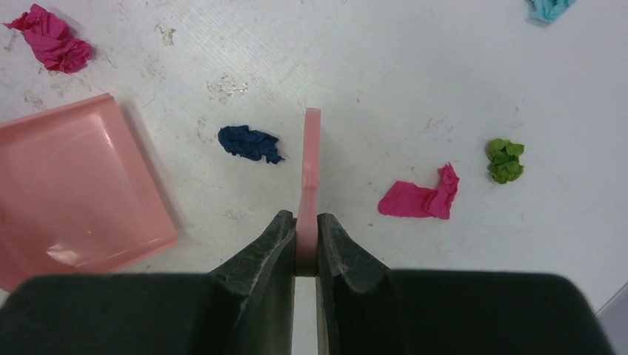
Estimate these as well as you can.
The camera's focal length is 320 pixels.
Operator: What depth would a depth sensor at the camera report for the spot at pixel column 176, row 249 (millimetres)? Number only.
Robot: 329
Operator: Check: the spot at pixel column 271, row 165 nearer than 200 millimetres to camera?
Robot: No.
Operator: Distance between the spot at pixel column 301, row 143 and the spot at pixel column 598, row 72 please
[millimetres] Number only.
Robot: 327
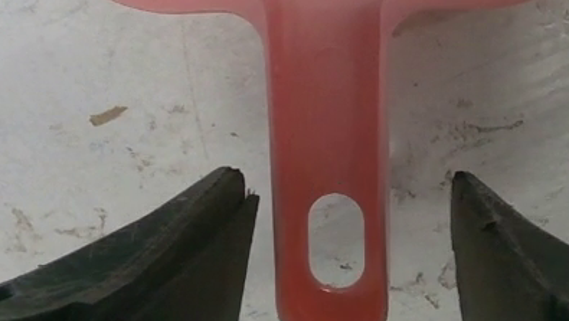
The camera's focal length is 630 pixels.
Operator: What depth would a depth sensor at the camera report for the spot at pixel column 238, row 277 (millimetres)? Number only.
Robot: 136
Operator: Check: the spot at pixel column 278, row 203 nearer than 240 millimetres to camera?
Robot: Yes.
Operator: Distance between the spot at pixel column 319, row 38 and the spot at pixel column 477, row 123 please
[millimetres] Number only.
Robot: 59
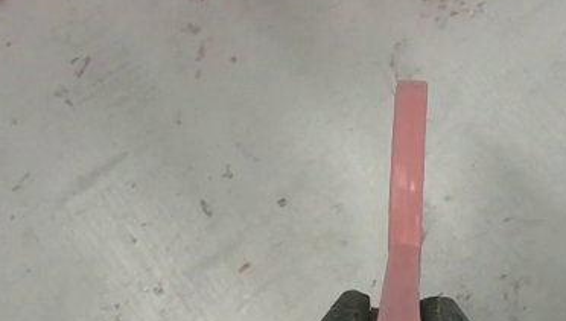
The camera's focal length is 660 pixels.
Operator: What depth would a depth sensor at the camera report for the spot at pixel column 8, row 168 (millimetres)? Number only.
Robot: 434
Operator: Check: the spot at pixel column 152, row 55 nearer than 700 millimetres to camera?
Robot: Yes.
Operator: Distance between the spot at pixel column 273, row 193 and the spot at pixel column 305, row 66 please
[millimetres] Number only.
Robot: 81
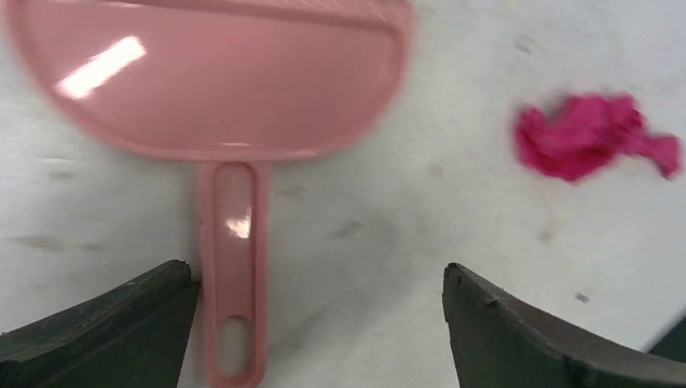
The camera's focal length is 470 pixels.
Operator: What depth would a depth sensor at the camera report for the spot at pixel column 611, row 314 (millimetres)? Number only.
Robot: 232
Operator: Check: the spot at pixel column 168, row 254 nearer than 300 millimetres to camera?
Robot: Yes.
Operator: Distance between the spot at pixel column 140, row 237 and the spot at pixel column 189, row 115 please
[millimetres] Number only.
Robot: 41
